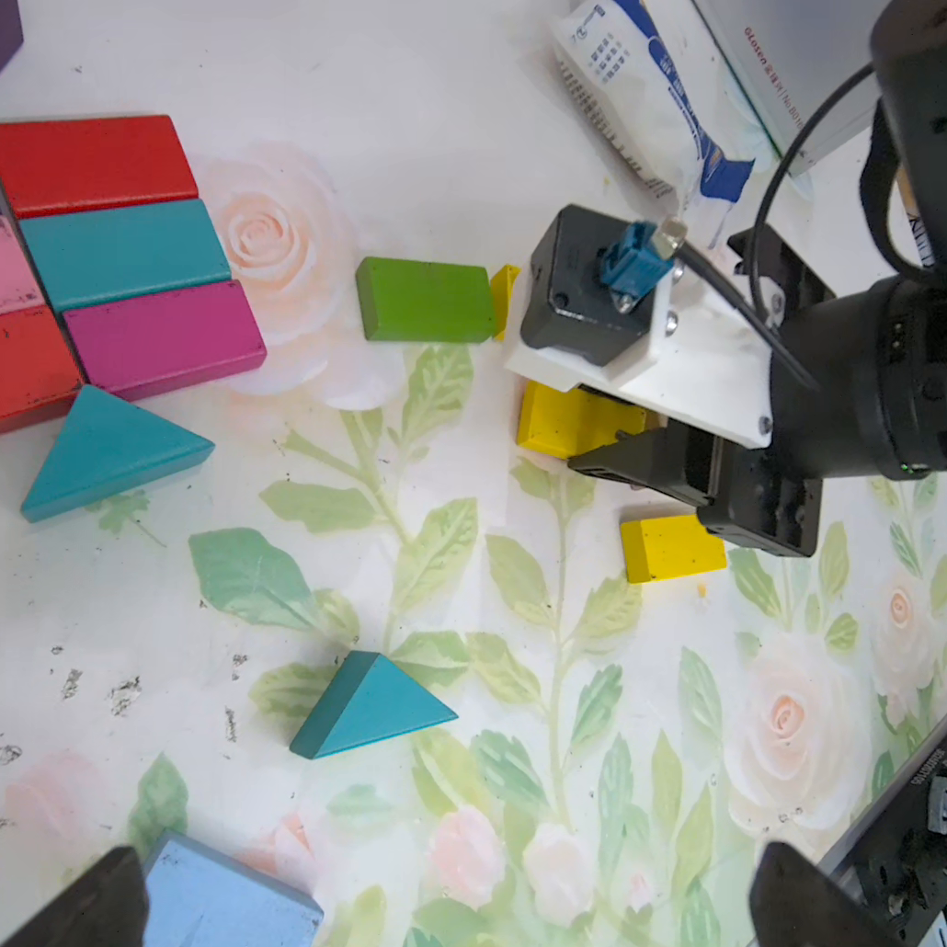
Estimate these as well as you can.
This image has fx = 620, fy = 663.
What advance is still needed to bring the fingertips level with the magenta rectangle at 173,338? 16.1 cm
